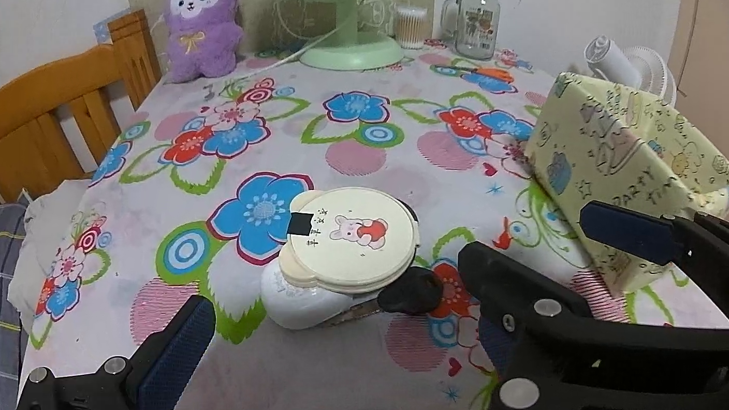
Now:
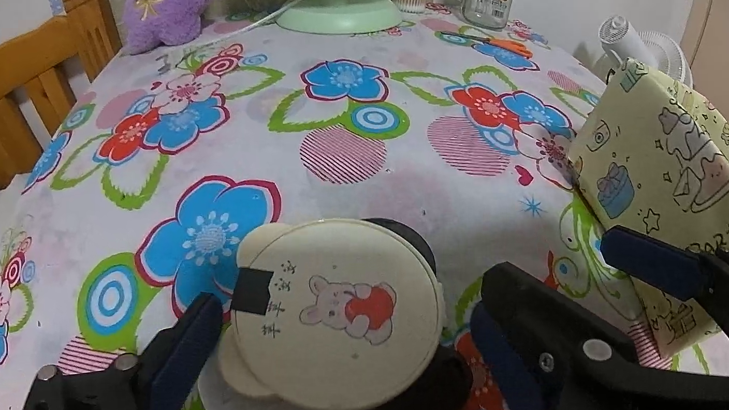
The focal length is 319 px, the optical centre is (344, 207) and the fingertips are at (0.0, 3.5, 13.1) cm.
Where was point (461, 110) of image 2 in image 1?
[444, 126]
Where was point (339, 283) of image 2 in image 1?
[353, 219]
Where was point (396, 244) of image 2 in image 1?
[388, 200]
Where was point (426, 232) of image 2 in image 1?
[412, 204]
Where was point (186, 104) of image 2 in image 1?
[234, 124]
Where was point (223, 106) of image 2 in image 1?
[265, 126]
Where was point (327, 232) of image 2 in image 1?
[345, 193]
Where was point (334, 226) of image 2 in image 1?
[349, 191]
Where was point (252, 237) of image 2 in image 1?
[299, 197]
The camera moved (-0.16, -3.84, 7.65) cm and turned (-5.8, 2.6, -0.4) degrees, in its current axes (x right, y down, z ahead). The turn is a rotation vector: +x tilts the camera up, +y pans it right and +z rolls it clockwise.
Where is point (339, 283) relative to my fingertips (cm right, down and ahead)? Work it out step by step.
Same point in image 1: (353, 219)
Lens distortion: small
With the camera's turn undone = (353, 219) rotated by (5.8, -2.6, 0.4) degrees = (339, 187)
Shift in y = 187 - 283 = -96 px
Pixels from centre = 187 - 207 = -20 px
Depth = (focal length · move down - pixels from centre · move ahead) / shift = (319 · (-3.84) - (-20) · 7.65) / (-96) = (-1224.96 - (-153)) / (-96) = -1071.96 / (-96) = 11.2 cm
Right of the camera = (x - centre x) · depth / focal length = (339 - 344) · 11.2 / 319 = -0.2 cm
Down from the camera = (y - centre y) · depth / focal length = (283 - 207) · 11.2 / 319 = 2.7 cm
Offset = (right, down, depth) - fingertips = (-0.2, 2.7, 11.2) - (0.0, 3.5, 13.1) = (-0.2, -0.8, -1.9) cm
Between the fingers? maybe
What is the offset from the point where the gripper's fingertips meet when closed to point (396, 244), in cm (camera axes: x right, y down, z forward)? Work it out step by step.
Same point in image 1: (388, 200)
Lens distortion: small
With the camera's turn undone = (388, 200) rotated by (5.8, -2.6, 0.4) degrees = (374, 168)
Shift in y = 168 - 244 = -76 px
Pixels from centre = 168 - 207 = -39 px
Depth = (focal length · move down - pixels from centre · move ahead) / shift = (319 · (-3.84) - (-39) · 7.65) / (-76) = (-1224.96 - (-298.35)) / (-76) = -926.61 / (-76) = 12.2 cm
Right of the camera = (x - centre x) · depth / focal length = (396 - 344) · 12.2 / 319 = 2.0 cm
Down from the camera = (y - centre y) · depth / focal length = (244 - 207) · 12.2 / 319 = 1.4 cm
Offset = (right, down, depth) - fingertips = (2.0, 1.4, 12.2) - (0.0, 3.5, 13.1) = (2.0, -2.1, -0.9) cm
Between the fingers? no
